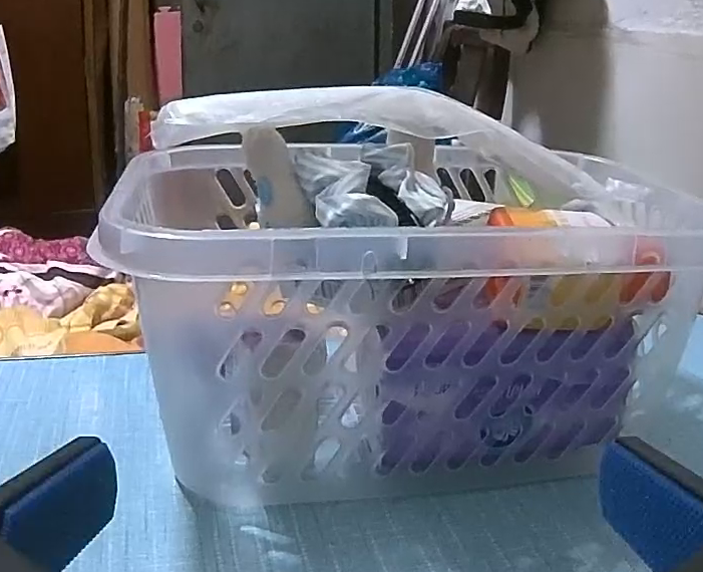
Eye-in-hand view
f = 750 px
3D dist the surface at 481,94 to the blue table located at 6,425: 62.6 inches
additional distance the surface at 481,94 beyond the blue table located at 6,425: 55.3 inches
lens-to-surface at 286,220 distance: 13.0 inches
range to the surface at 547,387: 12.5 inches
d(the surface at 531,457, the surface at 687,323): 3.8 inches
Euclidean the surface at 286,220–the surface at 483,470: 5.7 inches
